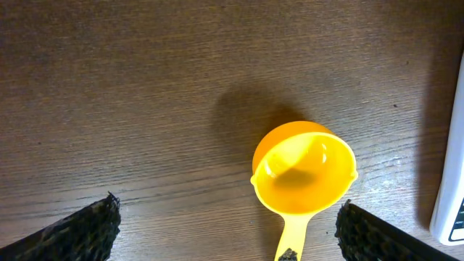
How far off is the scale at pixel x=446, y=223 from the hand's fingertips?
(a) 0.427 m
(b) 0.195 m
(b) 0.195 m
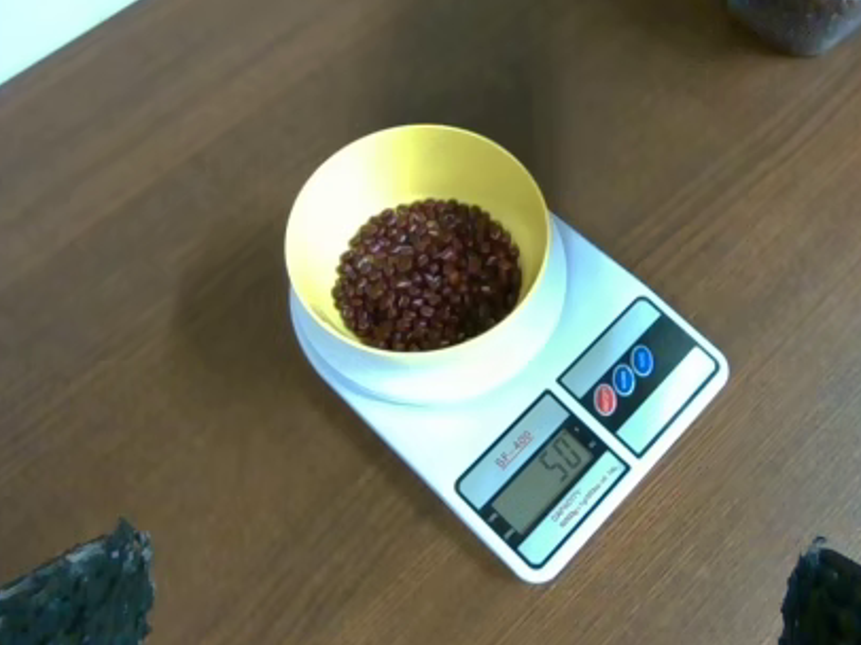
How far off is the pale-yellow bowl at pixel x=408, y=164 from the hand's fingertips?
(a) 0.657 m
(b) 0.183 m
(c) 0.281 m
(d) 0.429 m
(c) 0.281 m
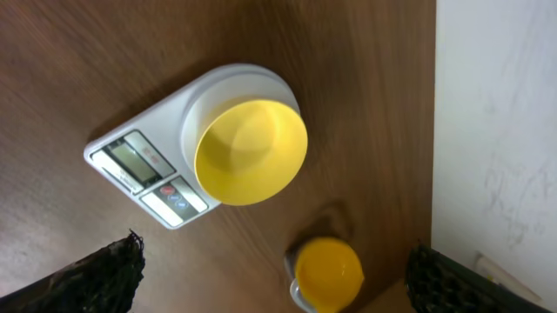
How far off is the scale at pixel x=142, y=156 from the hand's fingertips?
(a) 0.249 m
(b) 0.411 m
(a) 0.249 m
